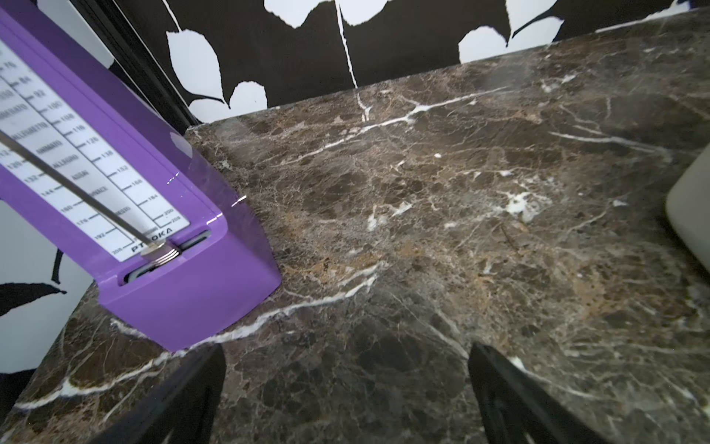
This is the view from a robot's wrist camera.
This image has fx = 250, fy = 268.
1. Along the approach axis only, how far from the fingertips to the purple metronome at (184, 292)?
2.4 in
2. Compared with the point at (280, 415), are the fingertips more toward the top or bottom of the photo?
top
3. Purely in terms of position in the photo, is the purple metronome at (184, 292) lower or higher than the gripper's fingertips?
higher
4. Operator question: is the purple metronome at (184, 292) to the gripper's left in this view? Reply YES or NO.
YES
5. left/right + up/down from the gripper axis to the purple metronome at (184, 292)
4.2 in to the left / 1.1 in down
